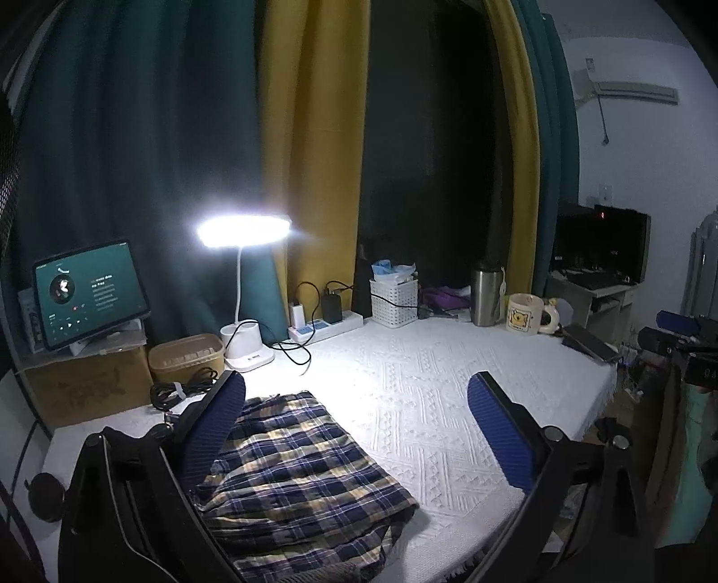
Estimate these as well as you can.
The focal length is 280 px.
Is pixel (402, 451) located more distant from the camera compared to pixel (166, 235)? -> No
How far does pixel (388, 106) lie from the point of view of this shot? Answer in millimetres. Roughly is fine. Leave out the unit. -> 713
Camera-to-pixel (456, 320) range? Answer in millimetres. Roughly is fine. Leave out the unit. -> 718
